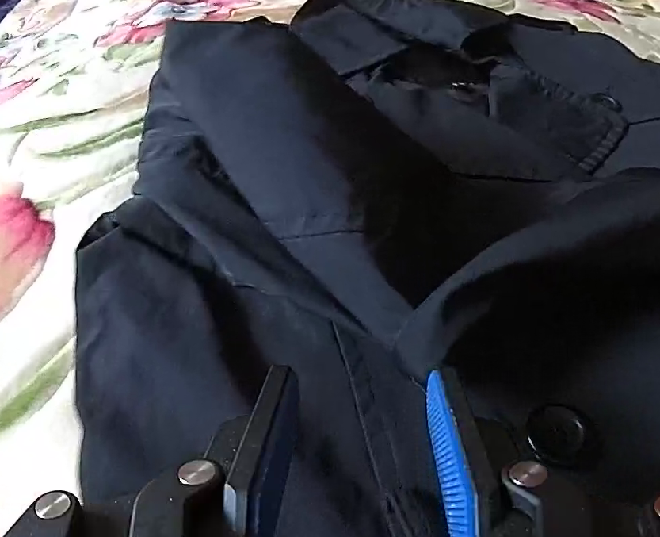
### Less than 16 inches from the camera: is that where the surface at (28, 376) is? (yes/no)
yes

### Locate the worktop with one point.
no worktop visible

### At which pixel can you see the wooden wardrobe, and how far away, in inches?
not in the image

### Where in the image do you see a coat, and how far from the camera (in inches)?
(295, 221), 7 inches

